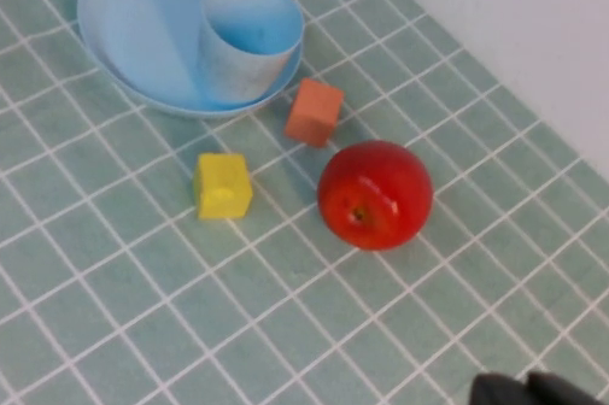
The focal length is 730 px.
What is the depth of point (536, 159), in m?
0.634
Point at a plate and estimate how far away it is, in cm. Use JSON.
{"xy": [135, 12], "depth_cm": 61.7}
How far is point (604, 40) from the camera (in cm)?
58.2
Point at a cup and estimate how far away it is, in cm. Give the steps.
Position in the image: (244, 35)
Edge pixels: (200, 36), (299, 42)
Span in the image = sqrt((299 - 200)**2 + (42 - 36)**2) = 99 px
True span ~ 7.8 cm
Distance = focal length * true span / span in the image = 730 * 7.8 / 99 = 57.5 cm
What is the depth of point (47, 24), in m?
0.588
